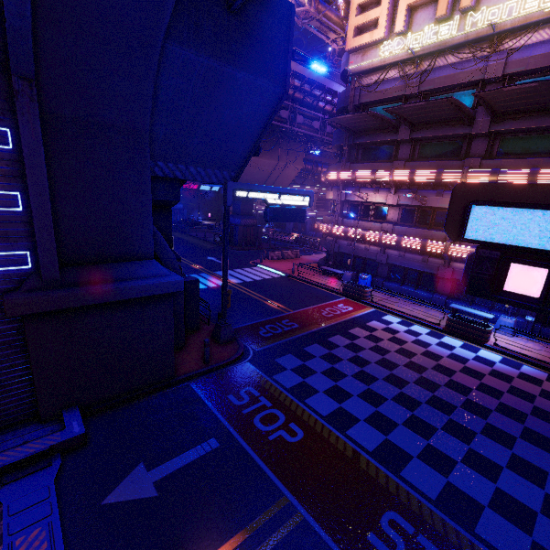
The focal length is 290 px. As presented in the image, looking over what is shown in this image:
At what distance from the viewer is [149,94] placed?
27.1 feet

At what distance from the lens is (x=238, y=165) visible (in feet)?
44.6

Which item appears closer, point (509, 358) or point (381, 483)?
point (381, 483)

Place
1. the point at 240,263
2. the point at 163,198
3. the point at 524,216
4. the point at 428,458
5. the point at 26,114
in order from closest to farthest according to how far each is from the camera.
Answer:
the point at 524,216 → the point at 26,114 → the point at 428,458 → the point at 163,198 → the point at 240,263

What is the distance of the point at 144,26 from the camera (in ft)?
23.1

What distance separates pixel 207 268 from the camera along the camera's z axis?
90.8 ft

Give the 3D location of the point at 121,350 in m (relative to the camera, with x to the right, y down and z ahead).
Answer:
(-4.90, 2.42, 9.43)

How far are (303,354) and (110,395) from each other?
784 cm

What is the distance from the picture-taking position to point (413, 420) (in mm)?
9863

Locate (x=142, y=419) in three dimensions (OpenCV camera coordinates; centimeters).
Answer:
(-413, 453, 913)

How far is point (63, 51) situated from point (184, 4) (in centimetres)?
372

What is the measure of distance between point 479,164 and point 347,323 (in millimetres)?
13209

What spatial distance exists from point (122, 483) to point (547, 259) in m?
9.62

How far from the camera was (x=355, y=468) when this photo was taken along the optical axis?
7.91 meters

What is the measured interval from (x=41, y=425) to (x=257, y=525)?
266 inches

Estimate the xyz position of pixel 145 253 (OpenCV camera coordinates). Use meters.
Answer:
(-4.20, -0.66, 9.62)

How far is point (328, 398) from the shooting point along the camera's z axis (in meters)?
10.7

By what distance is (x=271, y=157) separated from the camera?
35.6 metres

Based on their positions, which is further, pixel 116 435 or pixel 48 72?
pixel 116 435

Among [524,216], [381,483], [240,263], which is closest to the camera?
[524,216]

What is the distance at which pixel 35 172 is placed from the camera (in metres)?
7.25

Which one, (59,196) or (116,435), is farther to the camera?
(116,435)

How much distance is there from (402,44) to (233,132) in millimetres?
16784
